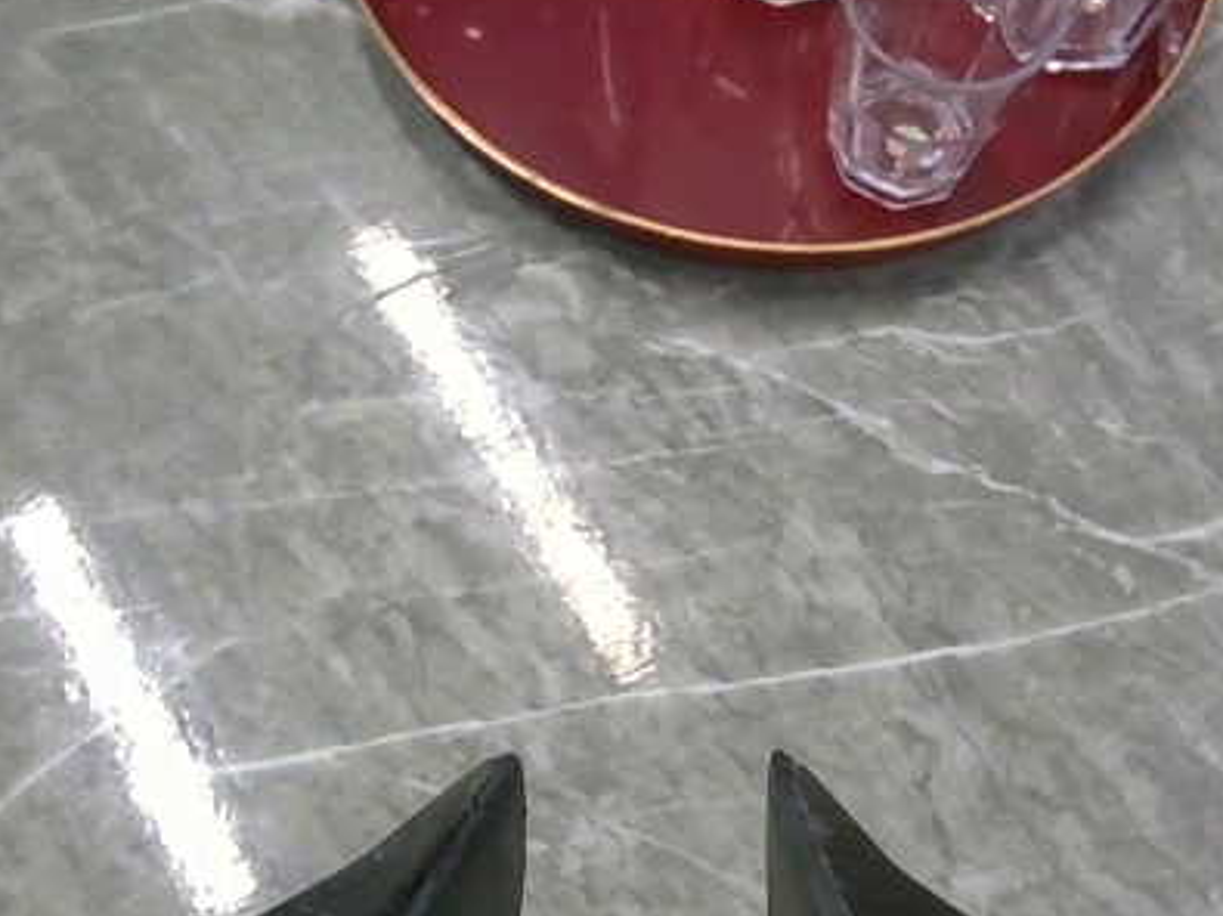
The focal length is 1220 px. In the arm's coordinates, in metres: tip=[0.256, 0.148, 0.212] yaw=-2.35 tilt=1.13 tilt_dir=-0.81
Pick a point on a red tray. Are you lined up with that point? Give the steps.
Red tray: pixel (574, 35)
Going straight down, the gripper lands at: (635, 884)
Error right in the image: about -0.024 m
Error up in the image: about 0.279 m
Image right, in the arm's axes = (cos(yaw), sin(yaw)) = (cos(-2.35), sin(-2.35)) = (-0.703, -0.711)
Image up, in the arm's axes = (-sin(yaw), cos(yaw)) = (0.711, -0.703)
Move = error right * image right + error up * image up = -0.024 * (-0.703, -0.711) + 0.279 * (0.711, -0.703) = (0.215, -0.179) m
Goal = tip + move = (0.256, 0.148) + (0.215, -0.179) = (0.471, -0.031) m
Distance to move = sqrt(0.215^2 + (-0.179)^2) = 0.280 m
Lined up (within 0.02 m)? 0.280 >= 0.02, so no
